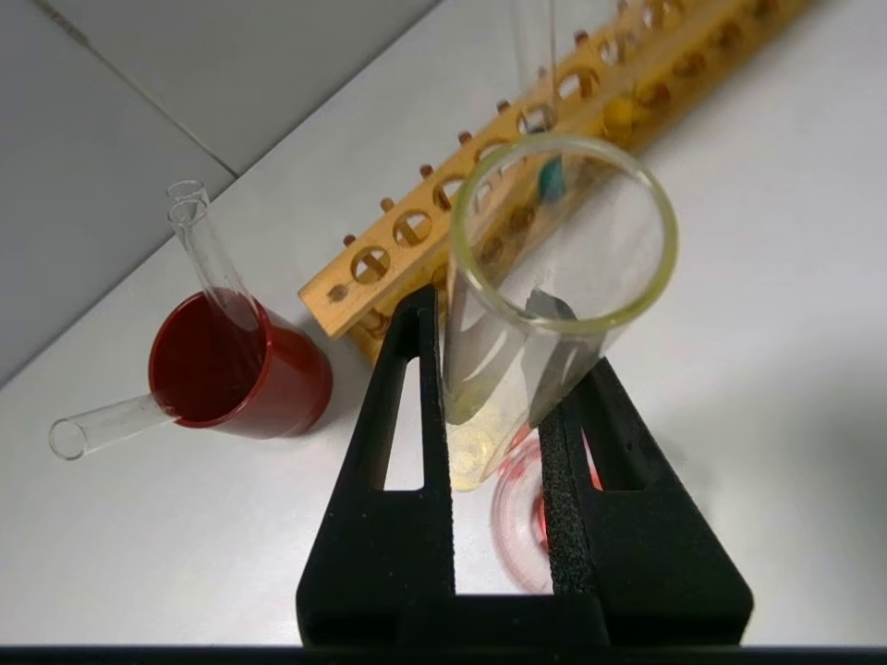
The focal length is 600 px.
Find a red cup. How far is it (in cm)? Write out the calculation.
Position in the image: (213, 381)
Opposite edges: (150, 352), (331, 382)
Span in pixels = sqrt((331 - 150)**2 + (382 - 352)**2) = 183 px
Actual span ~ 11.1 cm
Depth = focal length * actual span / span in pixels = 600 * 11.1 / 183 = 36.4 cm
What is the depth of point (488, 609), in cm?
6.4
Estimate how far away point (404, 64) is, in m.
0.470
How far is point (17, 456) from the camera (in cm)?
47.4
